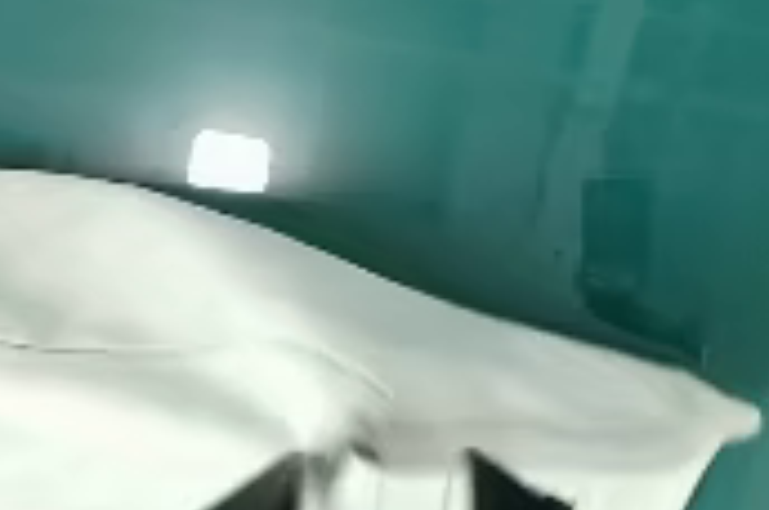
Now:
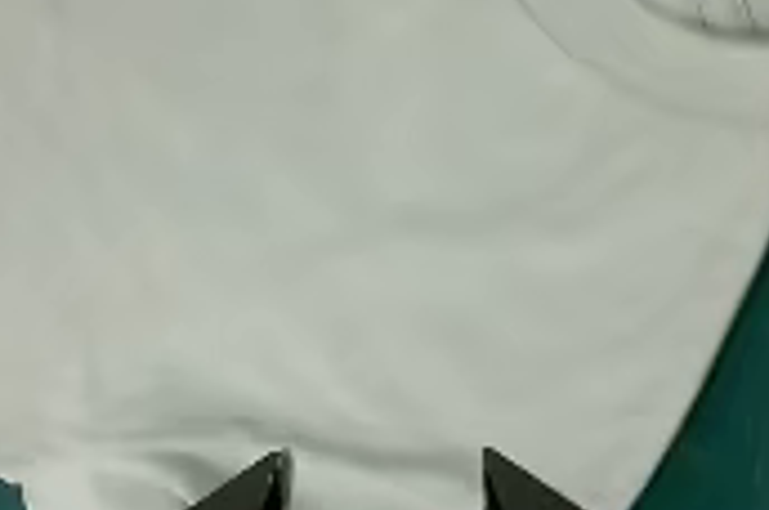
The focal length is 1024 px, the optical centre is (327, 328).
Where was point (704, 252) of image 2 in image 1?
out of view
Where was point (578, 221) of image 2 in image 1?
out of view
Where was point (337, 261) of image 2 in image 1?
out of view
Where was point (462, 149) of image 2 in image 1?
out of view
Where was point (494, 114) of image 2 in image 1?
out of view
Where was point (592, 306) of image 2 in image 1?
out of view
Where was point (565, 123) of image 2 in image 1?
out of view
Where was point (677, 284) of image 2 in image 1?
out of view
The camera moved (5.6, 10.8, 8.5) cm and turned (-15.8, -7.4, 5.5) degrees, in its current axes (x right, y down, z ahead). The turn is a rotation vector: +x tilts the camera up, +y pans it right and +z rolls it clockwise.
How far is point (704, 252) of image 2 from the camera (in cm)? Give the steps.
In image 1: out of view, so can't triangulate
Depth by eye ≈ 27.6 cm
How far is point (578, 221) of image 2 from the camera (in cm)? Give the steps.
In image 1: out of view, so can't triangulate
Depth by eye ≈ 28.3 cm
